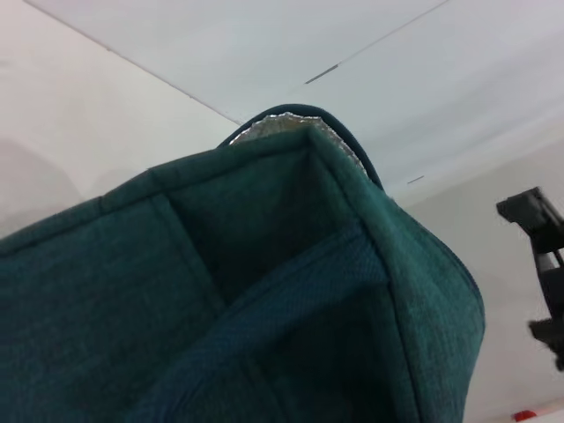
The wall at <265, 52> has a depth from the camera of 567 mm.
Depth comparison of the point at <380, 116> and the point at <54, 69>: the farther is the point at <380, 116>.
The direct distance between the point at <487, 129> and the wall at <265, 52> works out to 693 mm.
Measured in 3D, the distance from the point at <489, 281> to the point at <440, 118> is 750 mm.
